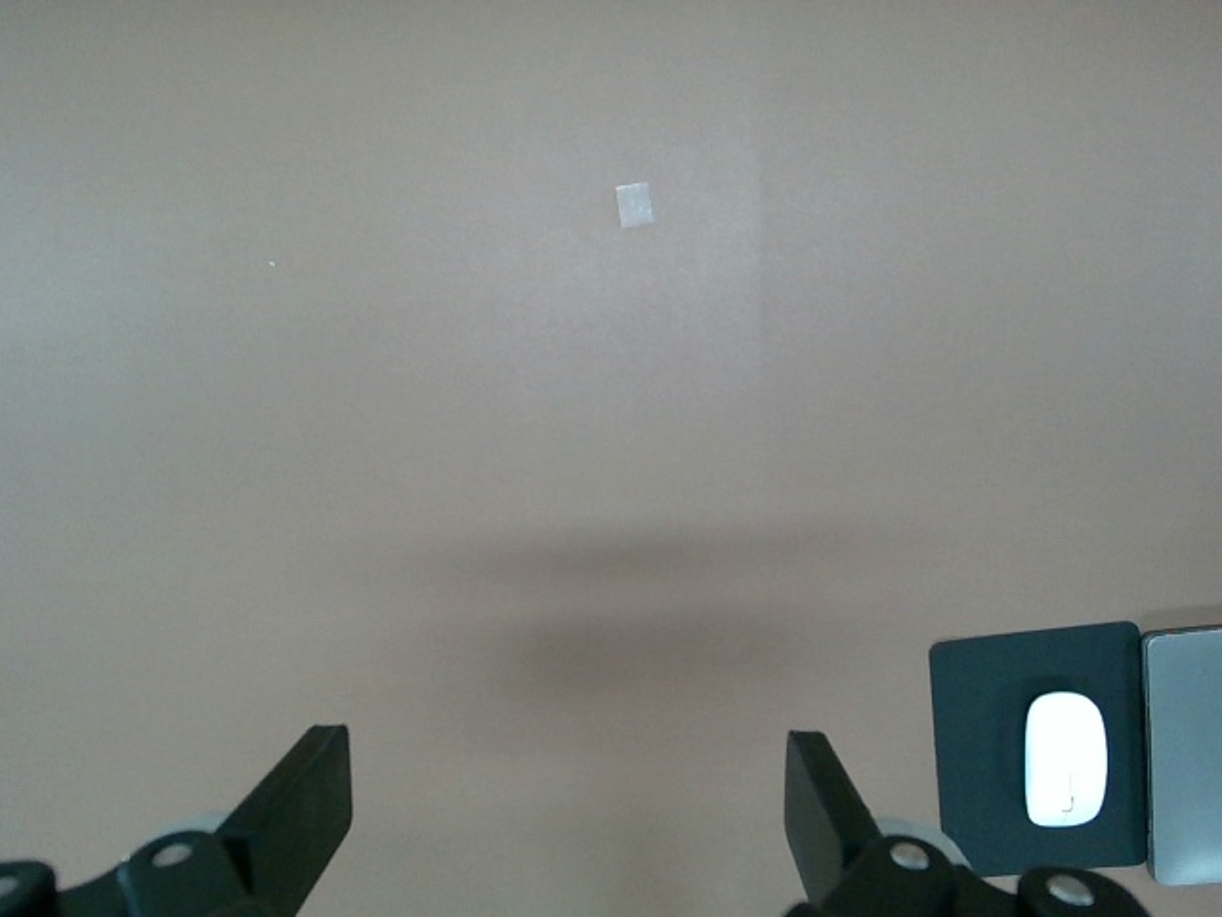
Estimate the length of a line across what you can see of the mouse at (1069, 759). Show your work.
True size ≈ 6.1 cm
Opposite edges: (1026, 759), (1106, 759)
Apparent size = 1106 − 1026 = 80 px
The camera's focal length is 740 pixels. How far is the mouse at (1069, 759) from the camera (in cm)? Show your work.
Distance = focal length × true size ÷ apparent size = 740 × 6.1 ÷ 80 = 56.4 cm
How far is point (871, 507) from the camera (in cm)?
56.5
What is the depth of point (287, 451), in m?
0.579
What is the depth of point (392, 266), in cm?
55.6
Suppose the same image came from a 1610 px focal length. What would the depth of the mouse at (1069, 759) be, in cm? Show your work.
Distance = focal length × true size ÷ apparent size = 1610 × 6.1 ÷ 80 = 122.8 cm
